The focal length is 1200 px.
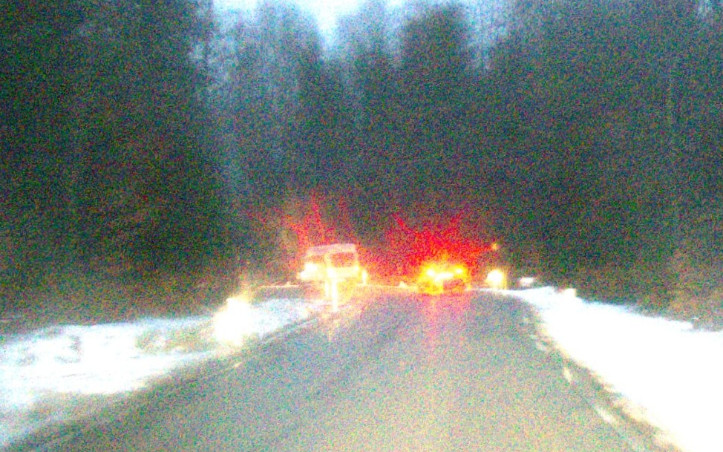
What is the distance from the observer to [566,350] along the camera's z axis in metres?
21.9

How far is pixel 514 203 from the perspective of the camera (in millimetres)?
67370

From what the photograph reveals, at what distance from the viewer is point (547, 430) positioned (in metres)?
10.8

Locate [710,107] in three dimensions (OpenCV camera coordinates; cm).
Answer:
(989, -322, 3345)

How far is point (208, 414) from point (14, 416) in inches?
116

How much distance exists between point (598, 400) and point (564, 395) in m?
0.59

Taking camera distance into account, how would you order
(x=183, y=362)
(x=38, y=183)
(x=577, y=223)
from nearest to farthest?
(x=183, y=362)
(x=38, y=183)
(x=577, y=223)

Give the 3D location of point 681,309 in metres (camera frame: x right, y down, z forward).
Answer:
(8.89, 2.19, 32.61)

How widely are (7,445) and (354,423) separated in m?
3.33

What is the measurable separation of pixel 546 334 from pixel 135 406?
1355 cm

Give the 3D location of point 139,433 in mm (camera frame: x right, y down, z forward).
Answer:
(-2136, 1907, 11720)

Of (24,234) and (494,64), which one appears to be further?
(494,64)

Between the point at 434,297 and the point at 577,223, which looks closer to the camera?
the point at 434,297

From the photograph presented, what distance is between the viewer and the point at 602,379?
16749 millimetres

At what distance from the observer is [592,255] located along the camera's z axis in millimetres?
64423

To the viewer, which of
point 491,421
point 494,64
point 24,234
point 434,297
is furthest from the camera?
point 494,64

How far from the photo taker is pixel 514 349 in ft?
71.6

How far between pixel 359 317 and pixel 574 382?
2454cm

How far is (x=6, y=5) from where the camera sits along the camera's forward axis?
32338 millimetres

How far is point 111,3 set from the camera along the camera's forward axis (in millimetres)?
27267

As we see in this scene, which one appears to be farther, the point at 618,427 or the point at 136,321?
the point at 136,321

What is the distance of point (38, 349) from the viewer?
22.0m

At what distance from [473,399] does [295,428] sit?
106 inches
